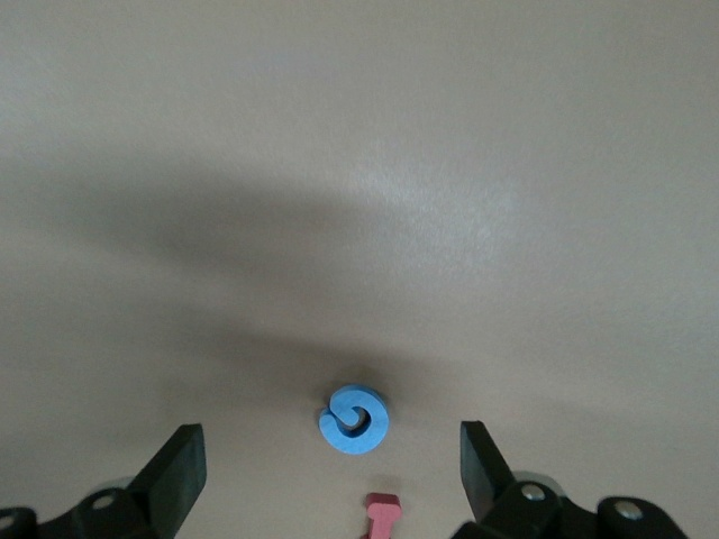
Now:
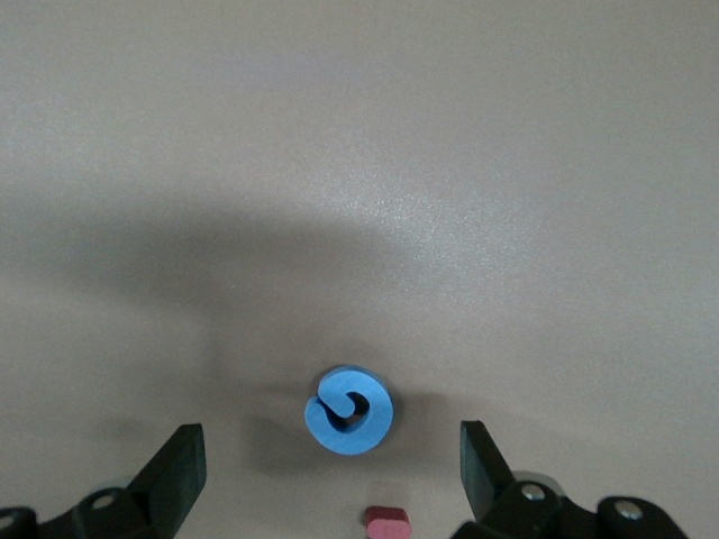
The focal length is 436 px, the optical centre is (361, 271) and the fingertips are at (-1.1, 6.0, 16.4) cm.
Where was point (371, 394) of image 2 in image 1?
[372, 408]
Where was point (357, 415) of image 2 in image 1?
[360, 424]
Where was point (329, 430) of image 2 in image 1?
[338, 435]
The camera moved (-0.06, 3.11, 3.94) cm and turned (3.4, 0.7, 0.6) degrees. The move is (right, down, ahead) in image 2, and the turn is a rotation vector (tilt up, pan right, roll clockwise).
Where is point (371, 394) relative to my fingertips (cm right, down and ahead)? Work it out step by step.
In image 1: (372, 408)
Lens distortion: small
Without the rotation = (372, 408) rotated by (-3.4, -0.7, -0.6) degrees = (368, 437)
Parallax in y = 437 - 394 = 43 px
Pixels from centre = 437 - 271 = 166 px
Depth = (focal length * move down - pixels from centre * move ahead) / parallax = (436 * 3.11 - 166 * 3.94) / 43 = (1355.96 - 654.04) / 43 = 701.92 / 43 = 16.3 cm
Right of the camera = (x - centre x) * depth / focal length = (371 - 361) * 16.3 / 436 = 0.4 cm
Down from the camera = (y - centre y) * depth / focal length = (394 - 271) * 16.3 / 436 = 4.6 cm
From the fingertips = (right, down, depth) - fingertips = (0.4, 4.6, 16.3) - (-1.1, 6.0, 16.4) = (1.5, -1.4, -0.1) cm
Between the fingers? maybe
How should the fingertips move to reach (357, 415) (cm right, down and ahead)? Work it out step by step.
In image 1: (360, 424)
Lens distortion: small
Without the rotation = (360, 424) rotated by (-3.4, -0.7, -0.6) degrees = (356, 454)
Parallax in y = 454 - 415 = 39 px
Pixels from centre = 454 - 271 = 183 px
Depth = (focal length * move down - pixels from centre * move ahead) / parallax = (436 * 3.11 - 183 * 3.94) / 39 = (1355.96 - 721.02) / 39 = 634.94 / 39 = 16.3 cm
Right of the camera = (x - centre x) * depth / focal length = (357 - 361) * 16.3 / 436 = -0.1 cm
Down from the camera = (y - centre y) * depth / focal length = (415 - 271) * 16.3 / 436 = 5.4 cm
From the fingertips = (right, down, depth) - fingertips = (-0.1, 5.4, 16.3) - (-1.1, 6.0, 16.4) = (1.0, -0.6, -0.1) cm
Between the fingers? yes
